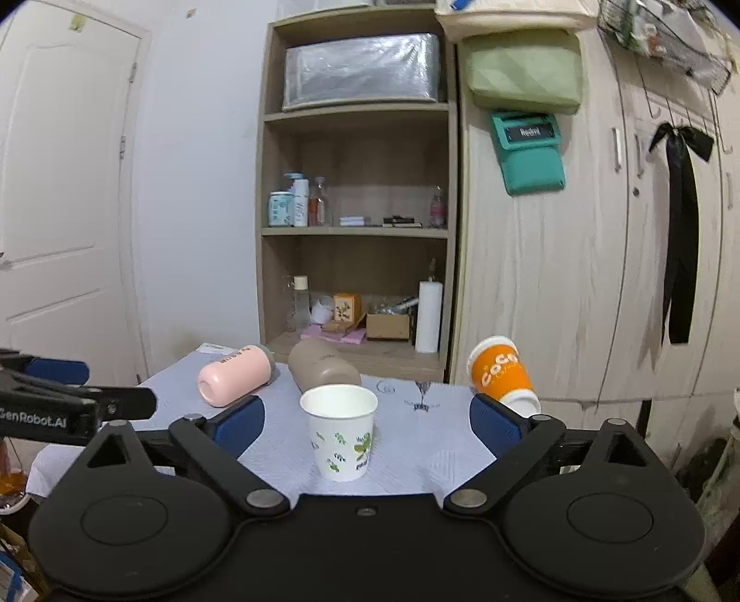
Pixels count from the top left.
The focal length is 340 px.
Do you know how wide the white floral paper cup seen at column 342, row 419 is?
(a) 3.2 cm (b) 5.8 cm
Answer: (b)
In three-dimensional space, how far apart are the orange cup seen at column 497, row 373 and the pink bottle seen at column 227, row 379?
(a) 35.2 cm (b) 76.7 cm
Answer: (a)
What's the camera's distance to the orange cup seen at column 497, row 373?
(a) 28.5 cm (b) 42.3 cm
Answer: (b)
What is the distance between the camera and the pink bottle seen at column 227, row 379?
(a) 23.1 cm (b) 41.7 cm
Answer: (b)
